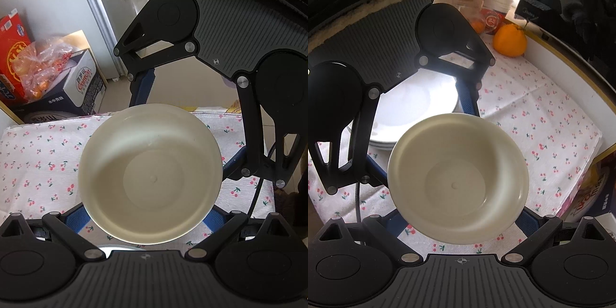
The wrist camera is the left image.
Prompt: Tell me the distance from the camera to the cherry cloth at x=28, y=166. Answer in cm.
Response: About 27.7 cm.

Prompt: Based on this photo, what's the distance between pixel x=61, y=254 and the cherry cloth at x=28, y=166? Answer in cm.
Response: 30.7 cm

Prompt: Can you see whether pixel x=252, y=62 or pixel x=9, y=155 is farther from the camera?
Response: Pixel x=9, y=155 is farther.

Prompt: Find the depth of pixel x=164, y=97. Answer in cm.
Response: I'd say 71.9 cm.

